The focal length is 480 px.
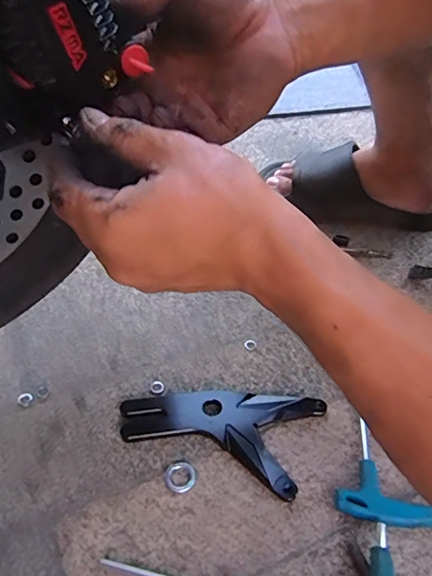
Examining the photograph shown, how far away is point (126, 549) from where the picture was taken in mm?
340

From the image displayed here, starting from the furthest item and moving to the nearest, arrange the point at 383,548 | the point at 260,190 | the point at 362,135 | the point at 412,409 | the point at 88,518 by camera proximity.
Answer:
the point at 362,135 > the point at 88,518 > the point at 383,548 > the point at 260,190 > the point at 412,409

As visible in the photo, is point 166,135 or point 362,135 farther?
point 362,135

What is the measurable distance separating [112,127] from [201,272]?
0.272 ft

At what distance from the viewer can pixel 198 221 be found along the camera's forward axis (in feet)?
0.695

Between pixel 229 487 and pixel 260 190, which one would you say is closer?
pixel 260 190

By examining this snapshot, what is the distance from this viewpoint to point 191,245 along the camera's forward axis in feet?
0.705

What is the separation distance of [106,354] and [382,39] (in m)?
0.343

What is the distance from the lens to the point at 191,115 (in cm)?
29.6

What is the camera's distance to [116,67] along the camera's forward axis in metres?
0.265

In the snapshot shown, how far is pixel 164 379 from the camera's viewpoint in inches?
17.55

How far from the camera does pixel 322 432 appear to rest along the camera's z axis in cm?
40.6

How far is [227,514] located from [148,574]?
0.226 feet

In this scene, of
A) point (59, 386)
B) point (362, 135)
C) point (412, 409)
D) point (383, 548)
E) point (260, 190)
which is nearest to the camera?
point (412, 409)

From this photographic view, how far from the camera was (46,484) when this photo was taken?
1.230ft

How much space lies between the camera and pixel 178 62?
0.971 feet

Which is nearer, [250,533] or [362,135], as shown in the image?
[250,533]

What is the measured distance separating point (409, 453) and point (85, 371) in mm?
332

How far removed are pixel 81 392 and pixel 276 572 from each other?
0.222m

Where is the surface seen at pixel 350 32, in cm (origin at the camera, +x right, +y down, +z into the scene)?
(8.0, -15.0, 28.7)

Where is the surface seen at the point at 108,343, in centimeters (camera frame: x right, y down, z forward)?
(-10.5, 5.5, 47.5)

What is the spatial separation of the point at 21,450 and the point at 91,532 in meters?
0.093

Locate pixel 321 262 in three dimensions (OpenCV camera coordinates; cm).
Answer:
(4.6, -1.1, 20.8)
